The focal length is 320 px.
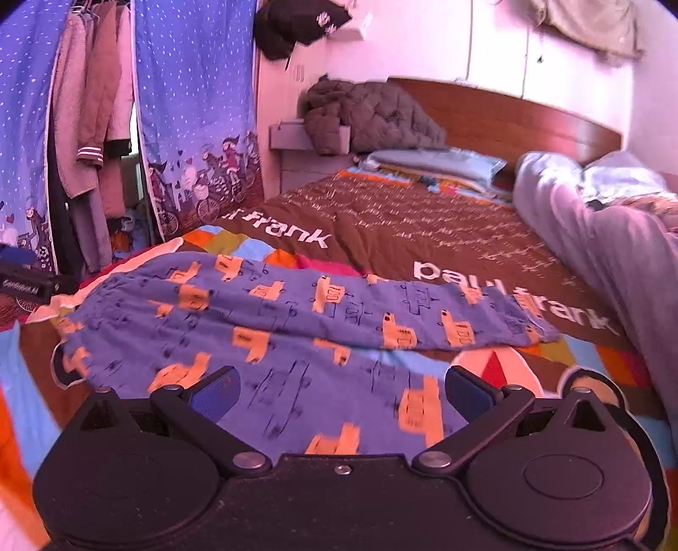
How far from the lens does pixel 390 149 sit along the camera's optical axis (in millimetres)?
1344

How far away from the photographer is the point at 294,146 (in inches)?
53.96

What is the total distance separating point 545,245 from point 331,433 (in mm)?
770

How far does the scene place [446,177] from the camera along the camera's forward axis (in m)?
1.27

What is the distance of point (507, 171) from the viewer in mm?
1404

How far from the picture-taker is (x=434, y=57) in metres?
1.39

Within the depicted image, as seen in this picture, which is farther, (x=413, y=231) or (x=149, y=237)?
(x=149, y=237)

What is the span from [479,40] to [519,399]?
200.4 centimetres

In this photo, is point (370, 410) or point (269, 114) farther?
point (269, 114)

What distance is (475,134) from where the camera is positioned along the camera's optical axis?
143.9 centimetres

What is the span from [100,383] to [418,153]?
146.1cm

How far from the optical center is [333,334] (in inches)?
13.59

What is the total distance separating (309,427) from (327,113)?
1369mm

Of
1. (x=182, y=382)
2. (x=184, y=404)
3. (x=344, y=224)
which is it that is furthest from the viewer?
(x=344, y=224)

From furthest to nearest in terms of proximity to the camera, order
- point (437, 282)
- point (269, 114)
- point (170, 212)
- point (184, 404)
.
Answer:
point (269, 114), point (170, 212), point (437, 282), point (184, 404)

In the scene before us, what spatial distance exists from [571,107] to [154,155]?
2015mm

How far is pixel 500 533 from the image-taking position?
33mm

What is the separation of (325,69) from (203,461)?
2108mm

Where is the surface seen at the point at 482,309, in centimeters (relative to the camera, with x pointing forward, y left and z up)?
(42.4, -19.8, -2.4)

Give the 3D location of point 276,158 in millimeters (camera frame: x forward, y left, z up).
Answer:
(1487, 342, 686)

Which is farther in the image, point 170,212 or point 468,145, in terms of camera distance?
point 468,145

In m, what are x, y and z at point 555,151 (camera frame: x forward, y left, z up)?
(1.298, -1.144, 0.766)

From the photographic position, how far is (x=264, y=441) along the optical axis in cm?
22.4
